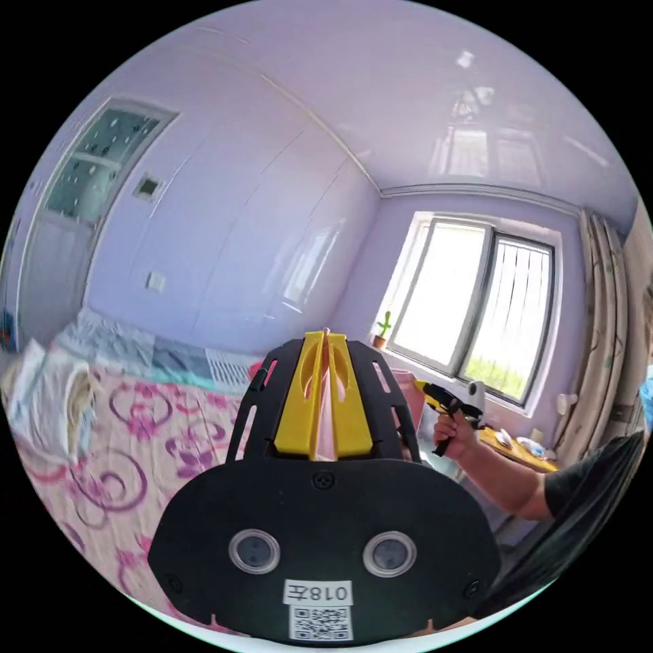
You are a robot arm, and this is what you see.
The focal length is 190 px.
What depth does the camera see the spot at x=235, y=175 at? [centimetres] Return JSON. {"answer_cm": 113.7}
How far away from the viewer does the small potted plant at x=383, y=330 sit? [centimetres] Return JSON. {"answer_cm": 205.1}
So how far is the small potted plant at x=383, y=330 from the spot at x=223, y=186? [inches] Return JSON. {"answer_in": 81.1}
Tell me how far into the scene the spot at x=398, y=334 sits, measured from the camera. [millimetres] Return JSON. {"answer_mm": 1924}
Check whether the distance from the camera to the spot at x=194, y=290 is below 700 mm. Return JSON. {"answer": false}
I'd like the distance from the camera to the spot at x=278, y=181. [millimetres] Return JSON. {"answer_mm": 1386}
